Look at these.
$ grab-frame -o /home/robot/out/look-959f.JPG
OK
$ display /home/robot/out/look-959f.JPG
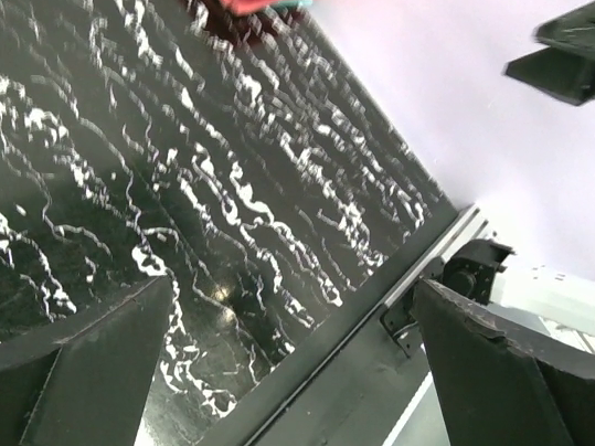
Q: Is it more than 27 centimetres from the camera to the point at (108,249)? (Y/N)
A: Y.
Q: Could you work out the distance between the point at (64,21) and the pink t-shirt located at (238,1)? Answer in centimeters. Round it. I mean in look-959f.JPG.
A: 29 centimetres.
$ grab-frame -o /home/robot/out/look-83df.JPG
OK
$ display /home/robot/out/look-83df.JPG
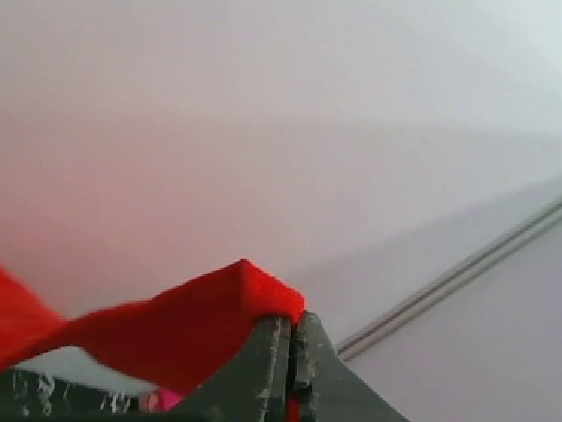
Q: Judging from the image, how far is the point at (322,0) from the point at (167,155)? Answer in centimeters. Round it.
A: 23 centimetres.
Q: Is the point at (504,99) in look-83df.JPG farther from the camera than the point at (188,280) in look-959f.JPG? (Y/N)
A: Y.
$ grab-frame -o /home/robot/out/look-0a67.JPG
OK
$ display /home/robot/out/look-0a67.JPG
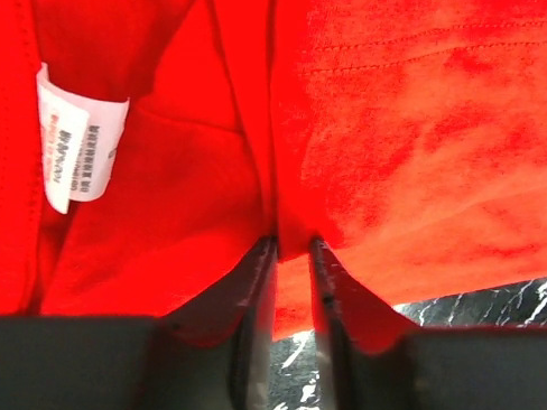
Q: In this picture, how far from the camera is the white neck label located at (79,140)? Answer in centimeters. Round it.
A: 9 centimetres.
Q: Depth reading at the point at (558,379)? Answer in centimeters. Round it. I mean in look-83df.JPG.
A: 87 centimetres.
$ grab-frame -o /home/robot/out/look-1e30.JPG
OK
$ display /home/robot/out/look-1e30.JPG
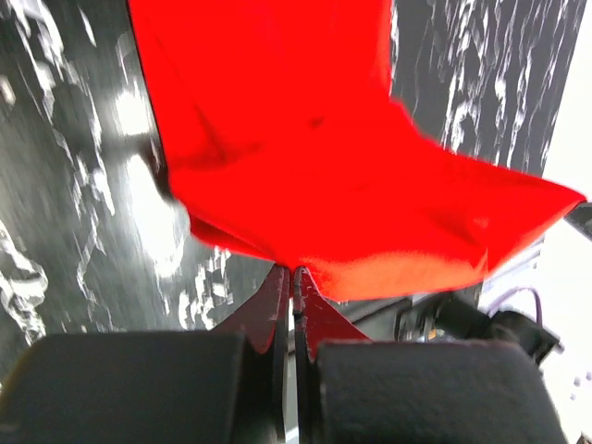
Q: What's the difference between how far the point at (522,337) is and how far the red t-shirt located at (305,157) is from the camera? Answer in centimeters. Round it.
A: 16 centimetres.
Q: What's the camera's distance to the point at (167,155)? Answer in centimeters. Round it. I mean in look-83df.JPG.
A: 64 centimetres.
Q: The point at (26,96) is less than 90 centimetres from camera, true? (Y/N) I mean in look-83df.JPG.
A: Y.
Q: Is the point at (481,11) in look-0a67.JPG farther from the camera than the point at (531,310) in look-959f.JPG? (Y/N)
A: N.
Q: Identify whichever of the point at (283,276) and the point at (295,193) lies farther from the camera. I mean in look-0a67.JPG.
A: The point at (283,276).
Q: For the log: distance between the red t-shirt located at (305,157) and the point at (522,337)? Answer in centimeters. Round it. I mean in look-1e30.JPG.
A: 37 centimetres.
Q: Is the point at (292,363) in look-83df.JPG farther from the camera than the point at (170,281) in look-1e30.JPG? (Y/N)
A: N.
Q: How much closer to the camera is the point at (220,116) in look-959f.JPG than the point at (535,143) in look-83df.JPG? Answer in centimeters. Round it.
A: 20 centimetres.
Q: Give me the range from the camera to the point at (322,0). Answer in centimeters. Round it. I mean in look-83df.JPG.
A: 56 centimetres.
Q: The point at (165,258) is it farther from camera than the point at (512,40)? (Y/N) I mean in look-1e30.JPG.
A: N.
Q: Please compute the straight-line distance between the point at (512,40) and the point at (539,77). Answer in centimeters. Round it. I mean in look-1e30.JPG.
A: 10 centimetres.
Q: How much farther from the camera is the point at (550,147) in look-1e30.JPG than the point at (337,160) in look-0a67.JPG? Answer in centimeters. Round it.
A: 46 centimetres.
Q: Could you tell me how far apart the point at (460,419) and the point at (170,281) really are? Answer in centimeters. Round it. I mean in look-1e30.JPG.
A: 30 centimetres.
